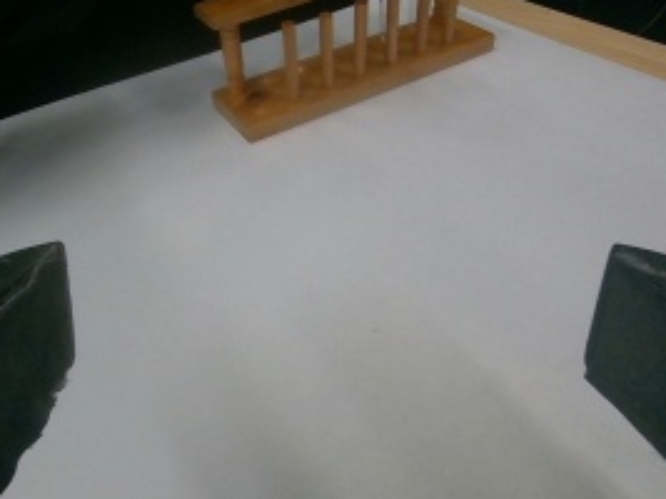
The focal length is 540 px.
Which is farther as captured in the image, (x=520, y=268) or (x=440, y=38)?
(x=440, y=38)

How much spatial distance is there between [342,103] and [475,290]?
20.0cm

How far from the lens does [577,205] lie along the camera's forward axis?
33.1 centimetres

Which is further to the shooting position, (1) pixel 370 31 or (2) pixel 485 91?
(1) pixel 370 31

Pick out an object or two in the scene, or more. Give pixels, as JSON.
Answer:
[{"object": "rack", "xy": [345, 41]}]

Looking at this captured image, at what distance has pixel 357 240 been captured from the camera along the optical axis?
0.32 metres

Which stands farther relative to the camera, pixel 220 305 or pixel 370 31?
pixel 370 31

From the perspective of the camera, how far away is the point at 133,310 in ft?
0.93

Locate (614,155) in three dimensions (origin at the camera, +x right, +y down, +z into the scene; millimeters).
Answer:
(179, -60, 365)

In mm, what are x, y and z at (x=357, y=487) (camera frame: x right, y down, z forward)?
(9, 93, 216)

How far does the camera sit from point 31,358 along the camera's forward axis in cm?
7.2

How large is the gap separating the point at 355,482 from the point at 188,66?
1.344 feet

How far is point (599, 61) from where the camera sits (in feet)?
1.51

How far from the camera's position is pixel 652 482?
218 mm

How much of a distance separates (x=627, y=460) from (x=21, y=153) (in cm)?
42.9

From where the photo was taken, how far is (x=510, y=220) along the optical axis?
1.063 feet

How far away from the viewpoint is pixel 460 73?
45.5 centimetres

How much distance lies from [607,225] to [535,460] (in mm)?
154
